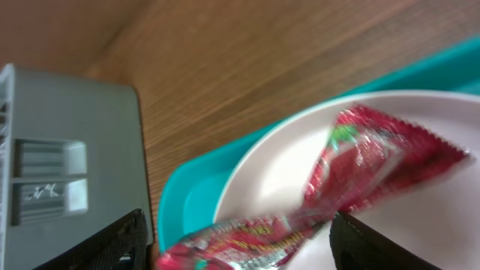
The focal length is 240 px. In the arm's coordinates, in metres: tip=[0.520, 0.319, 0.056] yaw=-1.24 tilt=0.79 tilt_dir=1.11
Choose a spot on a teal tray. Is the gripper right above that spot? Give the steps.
Teal tray: pixel (447, 72)
Going straight down, the gripper lands at: (294, 203)
Gap right in the image: about 0.071 m
Gap up in the image: about 0.062 m
Image right, in the arm's axes = (cos(yaw), sin(yaw)) = (cos(-1.24), sin(-1.24)) = (0.325, -0.946)
Image up, in the arm's axes = (-sin(yaw), cos(yaw)) = (0.946, 0.325)
Move = gap right * image right + gap up * image up = 0.071 * (0.325, -0.946) + 0.062 * (0.946, 0.325) = (0.082, -0.047) m
New position = tip + move = (0.520, 0.319) + (0.082, -0.047) = (0.602, 0.272) m
Length of the move = sqrt(0.082^2 + (-0.047)^2) = 0.095 m
Lined up (within 0.02 m)? 0.095 >= 0.02, so no
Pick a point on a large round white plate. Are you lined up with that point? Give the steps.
Large round white plate: pixel (427, 220)
Going straight down, the gripper lands at: (294, 203)
Gap right in the image: about 0.062 m
Gap up in the image: about -0.001 m
Image right, in the arm's axes = (cos(yaw), sin(yaw)) = (cos(-1.24), sin(-1.24)) = (0.325, -0.946)
Image up, in the arm's axes = (-sin(yaw), cos(yaw)) = (0.946, 0.325)
Move = gap right * image right + gap up * image up = 0.062 * (0.325, -0.946) + (-0.001) * (0.946, 0.325) = (0.019, -0.059) m
New position = tip + move = (0.520, 0.319) + (0.019, -0.059) = (0.539, 0.260) m
Length of the move = sqrt(0.019^2 + (-0.059)^2) = 0.062 m
Lined up (within 0.02 m)? 0.062 >= 0.02, so no
